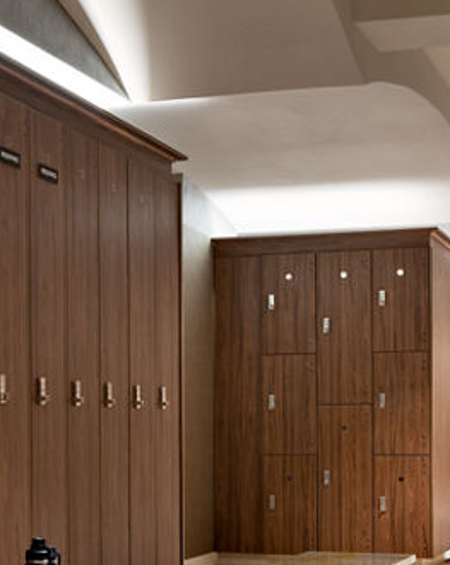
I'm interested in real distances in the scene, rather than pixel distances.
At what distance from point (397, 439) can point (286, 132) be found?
411 cm

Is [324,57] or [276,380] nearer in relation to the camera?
[324,57]

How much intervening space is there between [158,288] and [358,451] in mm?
4221

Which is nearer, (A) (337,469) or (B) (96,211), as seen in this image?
(B) (96,211)

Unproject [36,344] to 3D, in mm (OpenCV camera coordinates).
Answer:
(-876, 292, 6025)

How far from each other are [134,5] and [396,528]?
604 cm

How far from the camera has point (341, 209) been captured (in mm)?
10429

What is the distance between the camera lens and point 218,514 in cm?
1161

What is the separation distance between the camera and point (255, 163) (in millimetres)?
8803

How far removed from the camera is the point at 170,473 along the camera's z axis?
7.69 meters

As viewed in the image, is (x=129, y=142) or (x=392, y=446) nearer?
(x=129, y=142)

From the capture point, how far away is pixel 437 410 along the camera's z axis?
11148 mm

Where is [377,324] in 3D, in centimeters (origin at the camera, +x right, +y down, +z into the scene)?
(132, 36, 1111)

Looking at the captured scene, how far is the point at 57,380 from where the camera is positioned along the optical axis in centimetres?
623

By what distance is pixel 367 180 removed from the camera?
935cm

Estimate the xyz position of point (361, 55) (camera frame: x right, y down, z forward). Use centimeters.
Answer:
(70, -116, 666)

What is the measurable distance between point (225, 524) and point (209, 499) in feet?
0.96

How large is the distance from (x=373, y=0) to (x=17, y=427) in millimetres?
2771

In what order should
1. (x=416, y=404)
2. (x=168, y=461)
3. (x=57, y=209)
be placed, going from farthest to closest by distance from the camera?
(x=416, y=404)
(x=168, y=461)
(x=57, y=209)

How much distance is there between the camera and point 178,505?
7.76 m

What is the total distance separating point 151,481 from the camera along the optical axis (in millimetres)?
7386

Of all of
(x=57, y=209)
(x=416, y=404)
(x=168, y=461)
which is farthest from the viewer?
(x=416, y=404)

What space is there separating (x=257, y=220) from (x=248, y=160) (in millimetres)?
2349
